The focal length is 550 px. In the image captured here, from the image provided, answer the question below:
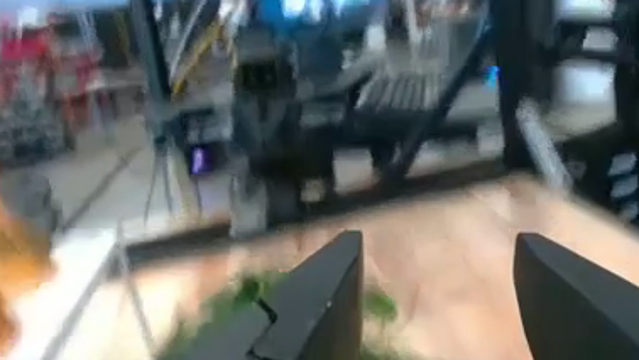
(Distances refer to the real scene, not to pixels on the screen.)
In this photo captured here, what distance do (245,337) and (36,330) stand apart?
1.158 ft

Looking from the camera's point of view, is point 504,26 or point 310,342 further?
point 504,26

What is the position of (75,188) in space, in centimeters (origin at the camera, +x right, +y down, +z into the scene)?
(-137.4, 4.4, 332.0)

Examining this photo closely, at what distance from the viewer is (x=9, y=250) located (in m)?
0.423

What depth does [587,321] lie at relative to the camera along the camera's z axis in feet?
0.237

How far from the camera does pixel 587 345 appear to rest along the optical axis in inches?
2.86

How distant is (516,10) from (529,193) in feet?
0.919

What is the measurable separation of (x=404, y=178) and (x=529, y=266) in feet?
2.430

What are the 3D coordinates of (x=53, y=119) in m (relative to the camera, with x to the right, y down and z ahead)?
(-1.833, -0.429, 4.058)

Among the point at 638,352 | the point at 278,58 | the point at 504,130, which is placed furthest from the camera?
the point at 504,130

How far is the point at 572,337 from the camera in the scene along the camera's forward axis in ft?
0.254

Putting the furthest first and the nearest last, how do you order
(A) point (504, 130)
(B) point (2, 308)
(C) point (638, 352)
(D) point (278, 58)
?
(A) point (504, 130) > (D) point (278, 58) > (B) point (2, 308) > (C) point (638, 352)

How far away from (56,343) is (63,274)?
0.101 meters

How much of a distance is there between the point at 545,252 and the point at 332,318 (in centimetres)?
3.9

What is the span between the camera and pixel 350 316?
87 millimetres

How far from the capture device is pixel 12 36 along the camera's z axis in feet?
12.563

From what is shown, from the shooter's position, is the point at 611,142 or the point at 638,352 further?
the point at 611,142

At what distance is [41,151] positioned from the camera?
13.320 feet

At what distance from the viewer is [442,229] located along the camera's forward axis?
653 mm

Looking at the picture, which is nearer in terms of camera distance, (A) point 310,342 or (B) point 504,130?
(A) point 310,342

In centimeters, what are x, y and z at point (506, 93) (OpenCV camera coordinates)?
(29.0, -13.4, 81.6)

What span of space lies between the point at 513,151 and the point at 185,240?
0.510 metres

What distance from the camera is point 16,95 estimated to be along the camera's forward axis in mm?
3923
